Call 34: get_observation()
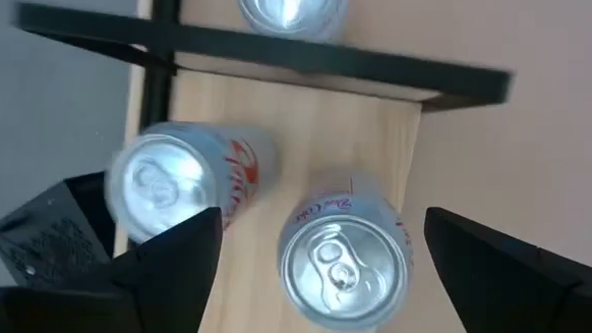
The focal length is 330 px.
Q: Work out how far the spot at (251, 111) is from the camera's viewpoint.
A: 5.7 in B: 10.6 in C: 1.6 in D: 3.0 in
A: B
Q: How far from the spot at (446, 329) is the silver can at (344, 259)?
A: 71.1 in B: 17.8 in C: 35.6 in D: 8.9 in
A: D
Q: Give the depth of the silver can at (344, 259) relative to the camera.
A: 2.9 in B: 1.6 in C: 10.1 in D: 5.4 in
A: D
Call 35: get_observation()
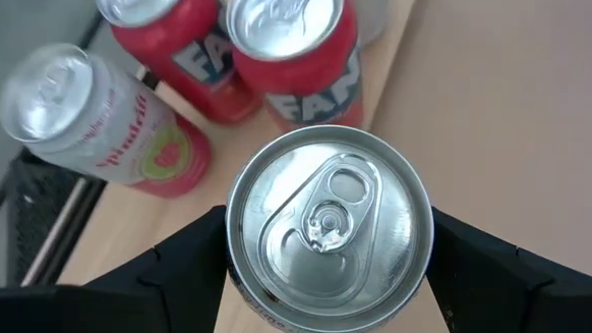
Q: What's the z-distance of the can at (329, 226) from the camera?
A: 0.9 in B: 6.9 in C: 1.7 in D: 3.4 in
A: D
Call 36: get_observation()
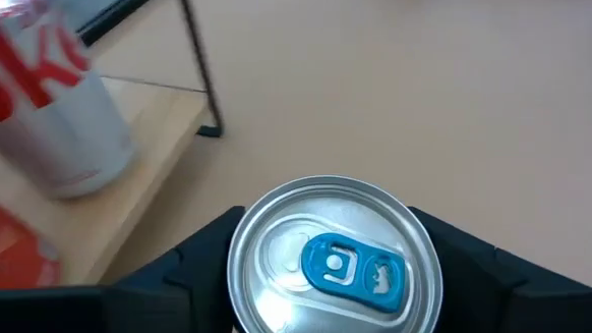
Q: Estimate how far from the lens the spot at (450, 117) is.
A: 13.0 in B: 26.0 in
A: A
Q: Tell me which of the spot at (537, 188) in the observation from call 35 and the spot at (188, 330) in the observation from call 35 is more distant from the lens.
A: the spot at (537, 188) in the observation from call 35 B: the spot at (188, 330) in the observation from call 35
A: A
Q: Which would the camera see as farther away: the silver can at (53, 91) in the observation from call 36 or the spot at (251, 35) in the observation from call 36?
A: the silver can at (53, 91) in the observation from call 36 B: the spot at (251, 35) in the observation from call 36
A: B
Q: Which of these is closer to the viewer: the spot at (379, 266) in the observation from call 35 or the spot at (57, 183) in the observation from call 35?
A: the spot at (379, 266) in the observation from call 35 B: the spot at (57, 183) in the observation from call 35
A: A
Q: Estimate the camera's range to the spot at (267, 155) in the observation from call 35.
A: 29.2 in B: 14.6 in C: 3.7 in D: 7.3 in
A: C
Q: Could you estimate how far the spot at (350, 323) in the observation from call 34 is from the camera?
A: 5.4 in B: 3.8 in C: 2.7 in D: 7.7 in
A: A
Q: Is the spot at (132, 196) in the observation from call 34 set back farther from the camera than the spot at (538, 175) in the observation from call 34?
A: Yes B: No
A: B
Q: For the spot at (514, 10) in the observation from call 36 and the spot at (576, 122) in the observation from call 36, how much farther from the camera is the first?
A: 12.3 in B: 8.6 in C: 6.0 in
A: C
